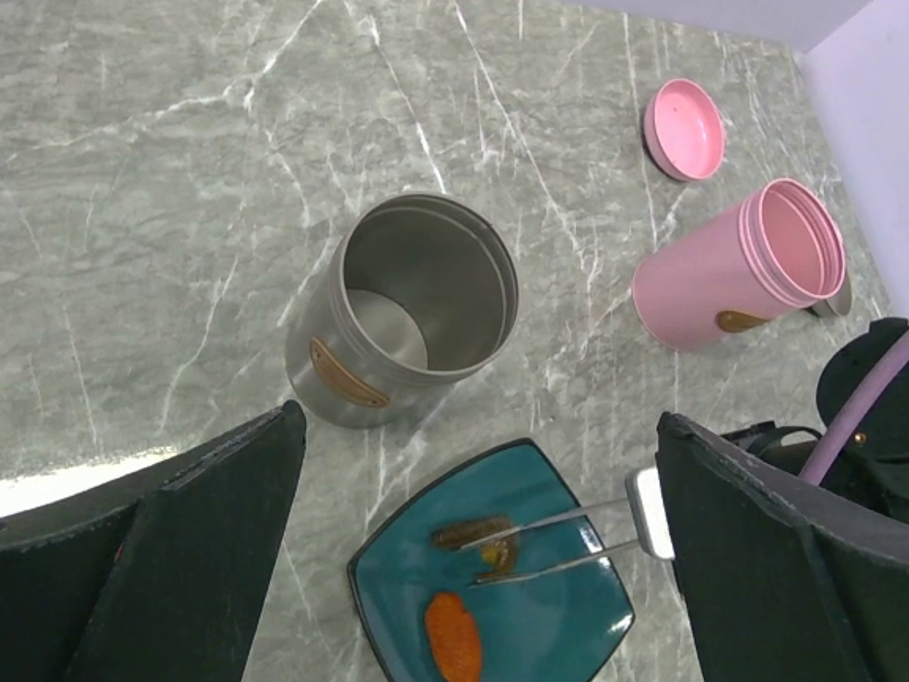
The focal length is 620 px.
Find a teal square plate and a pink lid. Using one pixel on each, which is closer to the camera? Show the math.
Teal square plate: pixel (568, 622), depth ~ 46.2 cm
Pink lid: pixel (685, 128), depth ~ 70.6 cm
Compare the depths: 46.2 < 70.6
Closer: teal square plate
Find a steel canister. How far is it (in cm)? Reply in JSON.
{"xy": [414, 307], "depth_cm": 45.8}
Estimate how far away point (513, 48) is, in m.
0.629
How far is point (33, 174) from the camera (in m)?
0.392
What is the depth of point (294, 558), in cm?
40.1
